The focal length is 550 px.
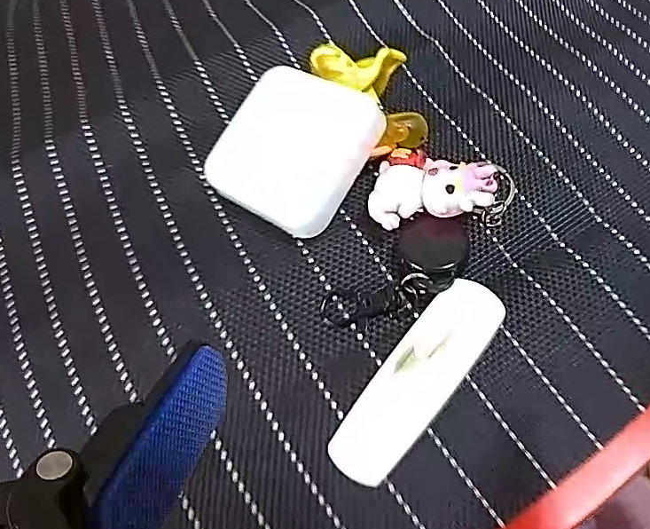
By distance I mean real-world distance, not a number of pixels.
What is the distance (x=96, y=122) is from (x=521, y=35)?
21.1 centimetres

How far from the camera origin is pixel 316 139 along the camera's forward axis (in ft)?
0.638

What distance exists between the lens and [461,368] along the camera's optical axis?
0.165 meters

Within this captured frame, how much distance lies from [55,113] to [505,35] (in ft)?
0.752

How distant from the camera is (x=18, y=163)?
0.755 feet

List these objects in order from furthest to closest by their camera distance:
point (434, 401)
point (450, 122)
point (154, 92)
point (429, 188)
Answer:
point (154, 92) → point (450, 122) → point (429, 188) → point (434, 401)

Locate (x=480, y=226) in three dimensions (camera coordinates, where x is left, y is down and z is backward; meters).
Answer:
(-0.057, -0.014, -0.195)

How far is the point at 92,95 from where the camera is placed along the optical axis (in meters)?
0.246

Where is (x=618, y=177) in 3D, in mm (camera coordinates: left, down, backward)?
(-119, -34, -197)

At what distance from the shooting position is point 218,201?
21.2 centimetres

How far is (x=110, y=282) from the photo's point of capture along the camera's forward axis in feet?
0.660

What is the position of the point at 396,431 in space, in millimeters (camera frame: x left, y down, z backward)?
(-20, 51, -159)

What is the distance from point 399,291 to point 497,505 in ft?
0.259

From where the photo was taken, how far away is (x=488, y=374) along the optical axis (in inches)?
6.67

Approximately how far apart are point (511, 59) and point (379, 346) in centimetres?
15.0

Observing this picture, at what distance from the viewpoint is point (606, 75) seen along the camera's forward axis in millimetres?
222

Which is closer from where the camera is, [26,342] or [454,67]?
[26,342]

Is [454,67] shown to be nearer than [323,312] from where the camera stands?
No

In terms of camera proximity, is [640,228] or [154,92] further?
[154,92]

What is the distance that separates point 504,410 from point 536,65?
0.528ft

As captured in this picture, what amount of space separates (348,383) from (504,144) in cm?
11.5

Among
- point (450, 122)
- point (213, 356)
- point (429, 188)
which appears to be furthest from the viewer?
point (450, 122)

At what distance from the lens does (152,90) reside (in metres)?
0.239
